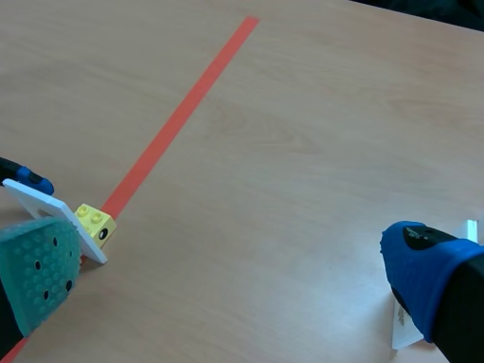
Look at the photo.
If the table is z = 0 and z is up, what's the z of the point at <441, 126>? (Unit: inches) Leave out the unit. 0.0
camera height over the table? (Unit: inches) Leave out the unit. 12.3
